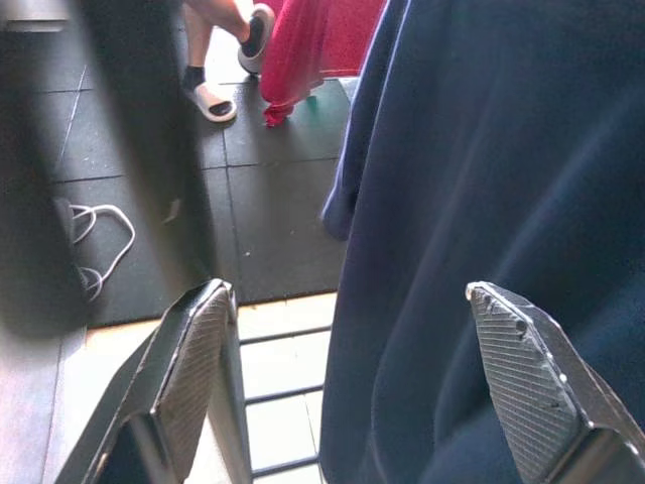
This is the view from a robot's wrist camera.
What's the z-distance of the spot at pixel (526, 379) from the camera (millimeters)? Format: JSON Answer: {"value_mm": 83}
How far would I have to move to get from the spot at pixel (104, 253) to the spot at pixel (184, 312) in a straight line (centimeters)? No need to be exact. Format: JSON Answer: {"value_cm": 99}
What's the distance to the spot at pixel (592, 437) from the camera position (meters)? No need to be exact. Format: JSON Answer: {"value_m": 0.07}
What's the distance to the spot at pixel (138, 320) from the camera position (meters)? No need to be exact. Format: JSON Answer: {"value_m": 0.88}
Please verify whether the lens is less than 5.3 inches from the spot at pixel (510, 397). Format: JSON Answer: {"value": true}
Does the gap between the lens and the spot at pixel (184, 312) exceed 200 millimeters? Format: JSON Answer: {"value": false}
